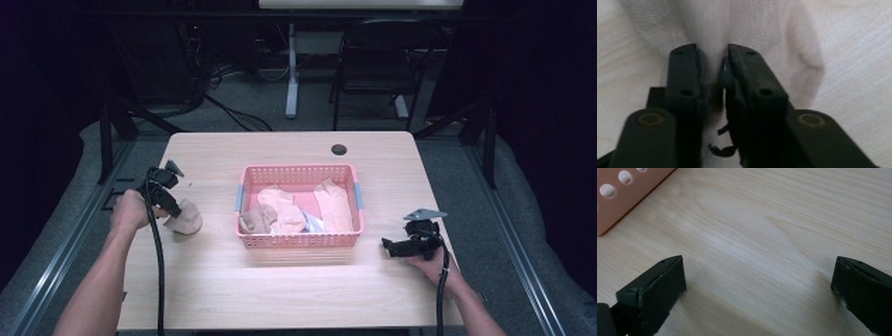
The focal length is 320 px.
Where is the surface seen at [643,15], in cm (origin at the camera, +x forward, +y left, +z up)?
(13.0, 4.4, 2.9)

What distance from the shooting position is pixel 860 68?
0.555ft

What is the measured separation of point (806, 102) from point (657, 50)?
0.255 feet

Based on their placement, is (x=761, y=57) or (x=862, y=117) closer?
(x=761, y=57)

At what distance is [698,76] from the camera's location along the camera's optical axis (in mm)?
91

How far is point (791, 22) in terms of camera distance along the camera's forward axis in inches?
5.98

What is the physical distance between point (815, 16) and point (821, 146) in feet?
0.33

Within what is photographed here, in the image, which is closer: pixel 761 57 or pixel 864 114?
pixel 761 57

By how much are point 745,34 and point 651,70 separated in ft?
0.16

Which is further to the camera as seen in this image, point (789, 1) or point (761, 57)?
point (789, 1)

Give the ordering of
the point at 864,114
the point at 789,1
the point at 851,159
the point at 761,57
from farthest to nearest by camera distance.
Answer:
the point at 864,114, the point at 789,1, the point at 761,57, the point at 851,159

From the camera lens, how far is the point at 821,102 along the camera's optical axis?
0.17m

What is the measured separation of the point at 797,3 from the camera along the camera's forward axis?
15.3cm

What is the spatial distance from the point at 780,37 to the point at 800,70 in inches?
0.87

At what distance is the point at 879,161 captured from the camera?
18.3 cm

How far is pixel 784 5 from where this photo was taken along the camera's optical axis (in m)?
0.15

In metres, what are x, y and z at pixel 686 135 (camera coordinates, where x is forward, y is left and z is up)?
(0.077, 0.014, -0.012)

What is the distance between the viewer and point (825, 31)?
0.16 m

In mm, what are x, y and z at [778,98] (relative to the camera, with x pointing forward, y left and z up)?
(80, -8, -3)

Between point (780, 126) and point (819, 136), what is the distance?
0.01m

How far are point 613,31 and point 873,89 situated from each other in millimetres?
132

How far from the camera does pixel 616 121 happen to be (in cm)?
15.4

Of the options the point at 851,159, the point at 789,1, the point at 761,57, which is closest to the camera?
the point at 851,159
